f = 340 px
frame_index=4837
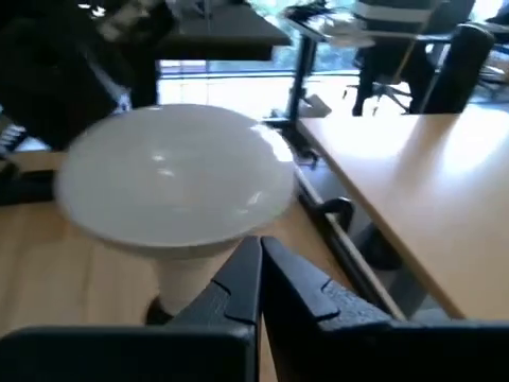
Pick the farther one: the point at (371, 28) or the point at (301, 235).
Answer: the point at (371, 28)
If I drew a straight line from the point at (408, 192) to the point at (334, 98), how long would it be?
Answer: 239.2 cm
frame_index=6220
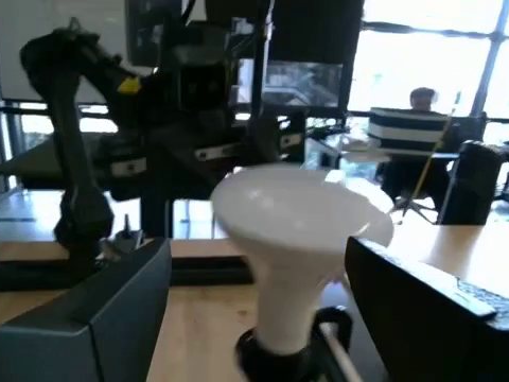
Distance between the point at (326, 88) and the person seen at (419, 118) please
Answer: 144.1 cm
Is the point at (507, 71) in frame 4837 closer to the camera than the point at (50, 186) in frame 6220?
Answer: no
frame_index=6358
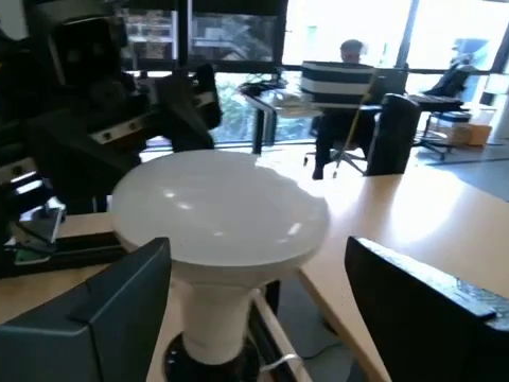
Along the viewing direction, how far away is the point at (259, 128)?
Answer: 236.9 cm
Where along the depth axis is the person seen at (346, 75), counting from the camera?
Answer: 204.1 cm
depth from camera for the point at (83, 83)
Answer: 23.1 cm
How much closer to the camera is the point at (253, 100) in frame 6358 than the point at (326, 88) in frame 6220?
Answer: 115.8 cm
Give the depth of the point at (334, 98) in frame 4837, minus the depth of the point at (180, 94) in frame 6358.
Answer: 273.0 cm
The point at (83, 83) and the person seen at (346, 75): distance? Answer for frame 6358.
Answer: 201.2 cm
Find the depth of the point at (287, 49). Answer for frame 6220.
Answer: 314.2 cm
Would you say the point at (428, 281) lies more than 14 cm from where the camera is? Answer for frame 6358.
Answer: no
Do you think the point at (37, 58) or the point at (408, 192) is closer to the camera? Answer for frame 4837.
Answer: the point at (37, 58)
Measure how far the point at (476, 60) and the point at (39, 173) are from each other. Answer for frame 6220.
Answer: 395.5 cm
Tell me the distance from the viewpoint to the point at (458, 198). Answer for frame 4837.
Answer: 73.3 cm
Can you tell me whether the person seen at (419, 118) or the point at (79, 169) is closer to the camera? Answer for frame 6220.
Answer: the point at (79, 169)
